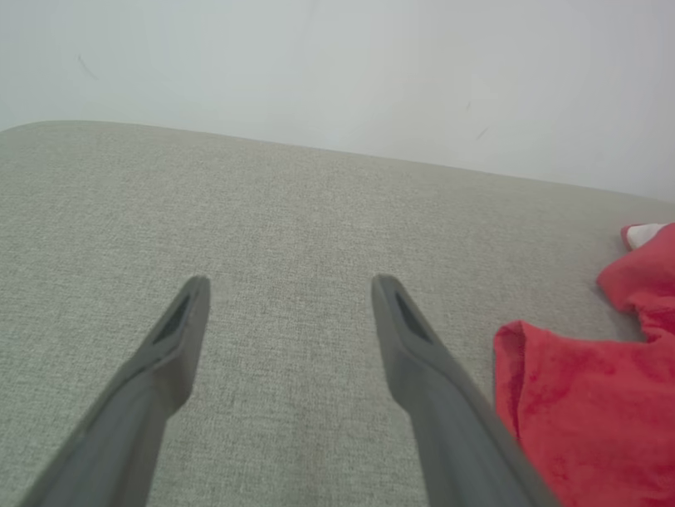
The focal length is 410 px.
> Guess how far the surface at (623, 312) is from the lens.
27.8 cm
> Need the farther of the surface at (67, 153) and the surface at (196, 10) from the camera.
The surface at (196, 10)
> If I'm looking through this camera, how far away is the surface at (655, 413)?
19.9 cm
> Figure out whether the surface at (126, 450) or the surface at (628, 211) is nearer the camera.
The surface at (126, 450)
